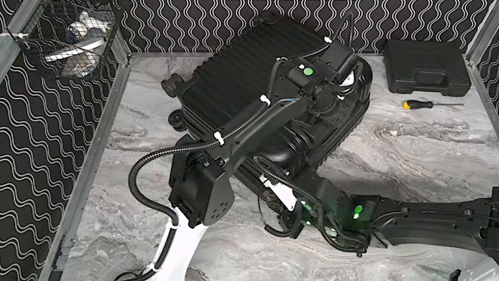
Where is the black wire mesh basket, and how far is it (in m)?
(69, 29), 0.855 m
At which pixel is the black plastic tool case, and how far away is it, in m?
(433, 67), 1.126 m
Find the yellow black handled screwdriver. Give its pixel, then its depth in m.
(408, 104), 1.077 m
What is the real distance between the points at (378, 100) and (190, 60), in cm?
62.3
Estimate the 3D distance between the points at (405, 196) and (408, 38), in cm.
54.4
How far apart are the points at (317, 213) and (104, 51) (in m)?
0.53
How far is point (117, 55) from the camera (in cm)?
123.5
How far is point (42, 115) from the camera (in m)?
0.85
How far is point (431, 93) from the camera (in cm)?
112.0
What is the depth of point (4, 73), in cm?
67.7
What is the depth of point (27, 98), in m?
0.79
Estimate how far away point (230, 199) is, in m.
0.55
